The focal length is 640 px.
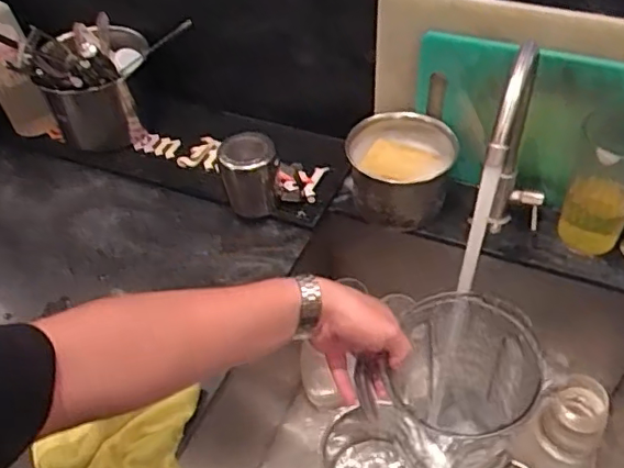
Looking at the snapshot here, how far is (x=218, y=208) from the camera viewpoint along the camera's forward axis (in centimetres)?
87.3

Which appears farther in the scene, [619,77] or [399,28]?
[399,28]

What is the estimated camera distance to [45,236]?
2.791ft

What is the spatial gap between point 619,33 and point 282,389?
0.697m

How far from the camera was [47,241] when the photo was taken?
33.28 inches

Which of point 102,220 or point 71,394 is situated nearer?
point 71,394

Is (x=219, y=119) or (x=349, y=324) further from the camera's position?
(x=219, y=119)

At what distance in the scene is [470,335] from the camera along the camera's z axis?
27.95 inches

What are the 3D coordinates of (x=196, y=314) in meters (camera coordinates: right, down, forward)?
(-0.096, 0.067, 0.527)

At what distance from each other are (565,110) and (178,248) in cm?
49.6

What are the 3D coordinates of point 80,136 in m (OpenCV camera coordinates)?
(-0.331, -0.139, 0.910)

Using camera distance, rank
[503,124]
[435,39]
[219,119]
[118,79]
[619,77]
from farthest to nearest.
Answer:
[219,119]
[118,79]
[435,39]
[619,77]
[503,124]

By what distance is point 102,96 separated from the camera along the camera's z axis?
854mm

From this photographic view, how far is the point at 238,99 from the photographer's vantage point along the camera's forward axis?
3.167 feet

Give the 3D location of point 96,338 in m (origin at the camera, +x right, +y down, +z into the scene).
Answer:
(-0.162, 0.079, 0.479)

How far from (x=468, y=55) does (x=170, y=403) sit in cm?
52.0

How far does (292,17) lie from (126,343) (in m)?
0.522

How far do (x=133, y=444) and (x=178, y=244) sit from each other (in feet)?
0.887

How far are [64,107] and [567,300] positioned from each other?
74.5cm

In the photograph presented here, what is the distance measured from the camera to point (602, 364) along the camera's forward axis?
91.8 cm

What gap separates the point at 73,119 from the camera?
0.879m

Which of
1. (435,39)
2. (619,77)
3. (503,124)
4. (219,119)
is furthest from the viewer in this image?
(219,119)

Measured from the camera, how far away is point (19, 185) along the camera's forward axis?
2.950 feet
